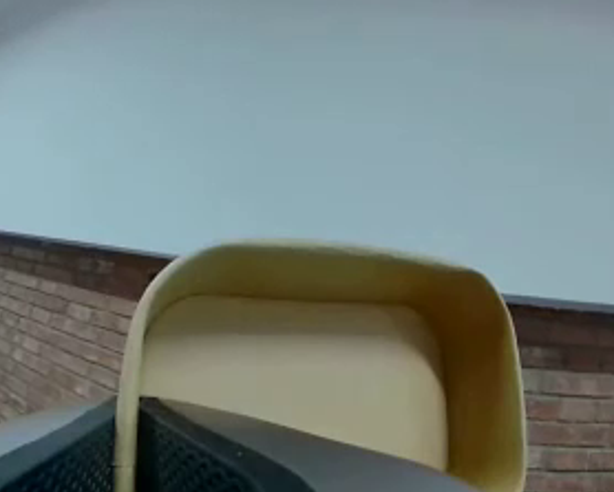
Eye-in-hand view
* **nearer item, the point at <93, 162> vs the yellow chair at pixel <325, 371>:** The yellow chair at pixel <325, 371>
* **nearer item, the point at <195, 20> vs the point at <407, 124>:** The point at <407, 124>
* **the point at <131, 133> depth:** 951 millimetres
